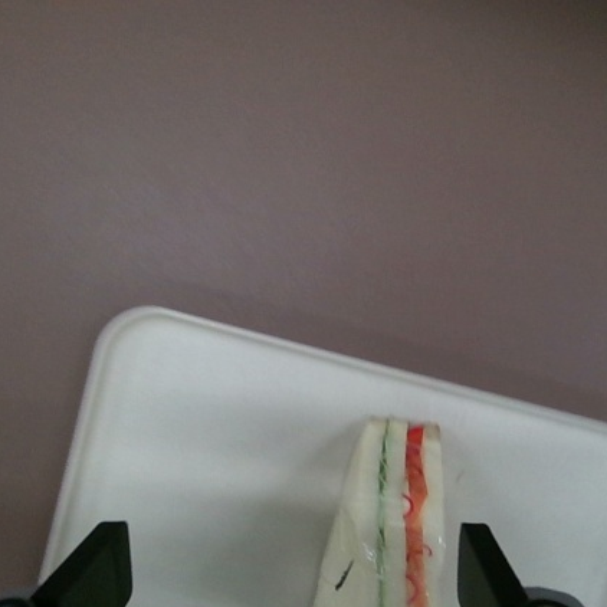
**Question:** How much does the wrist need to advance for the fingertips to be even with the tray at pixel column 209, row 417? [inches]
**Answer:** 7.3 inches

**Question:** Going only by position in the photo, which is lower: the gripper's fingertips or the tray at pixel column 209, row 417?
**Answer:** the gripper's fingertips

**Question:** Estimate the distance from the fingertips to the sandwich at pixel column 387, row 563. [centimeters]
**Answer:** 14.9 centimeters

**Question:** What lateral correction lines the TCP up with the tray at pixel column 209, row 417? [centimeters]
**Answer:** left 6.9 centimeters

